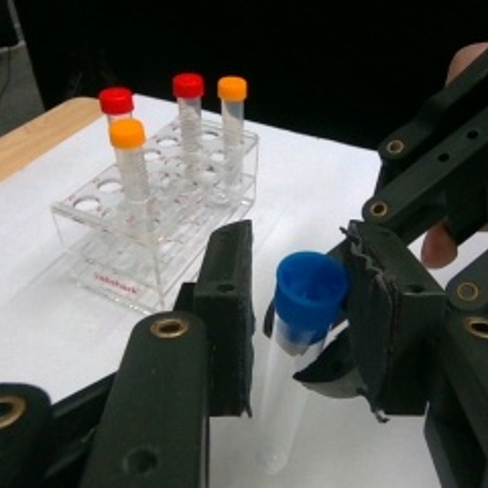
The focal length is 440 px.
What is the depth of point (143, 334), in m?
0.069
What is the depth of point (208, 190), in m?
0.313
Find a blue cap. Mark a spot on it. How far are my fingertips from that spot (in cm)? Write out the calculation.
Where the fingertips would meet: pixel (295, 274), depth ≈ 11.4 cm
Blue cap: pixel (310, 273), depth ≈ 10.4 cm
Ahead = object depth − fingertip depth = 10.4 − 11.4 = -1.0 cm
Right of the fingertips ≈ 0.3 cm
Down from the fingertips ≈ -0.1 cm
Straight-line distance = √(ahead² + right² + down²) = √((-1.0)² + 0.3² + (-0.1)²) = 1.0 cm
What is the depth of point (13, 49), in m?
2.305
